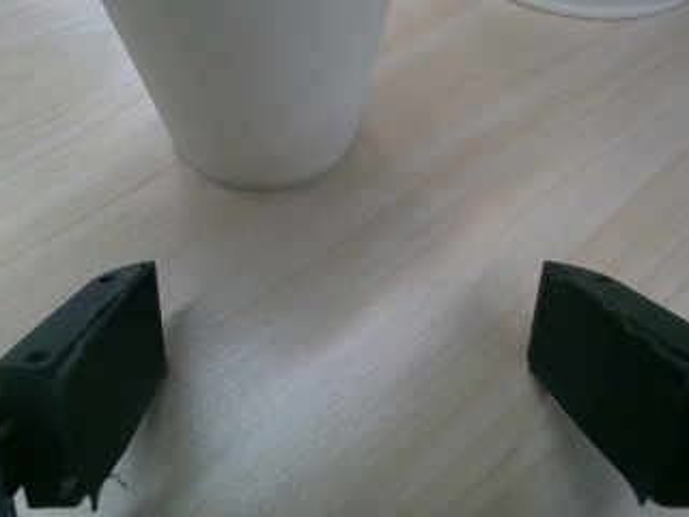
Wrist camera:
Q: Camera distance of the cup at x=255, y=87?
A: 3.8 inches
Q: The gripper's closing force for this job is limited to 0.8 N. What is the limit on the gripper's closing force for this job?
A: The closing force is limited to 0.8 N.
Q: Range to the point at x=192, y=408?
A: 4.1 inches
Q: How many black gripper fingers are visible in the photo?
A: Two black gripper fingers are visible.
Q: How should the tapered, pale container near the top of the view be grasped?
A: It should be grasped gently by its sides, with even pressure, so that it is neither crushed nor tipped over.
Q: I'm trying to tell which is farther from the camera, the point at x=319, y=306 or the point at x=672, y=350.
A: The point at x=319, y=306
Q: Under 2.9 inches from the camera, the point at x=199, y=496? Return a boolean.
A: False
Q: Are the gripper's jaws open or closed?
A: They are open.
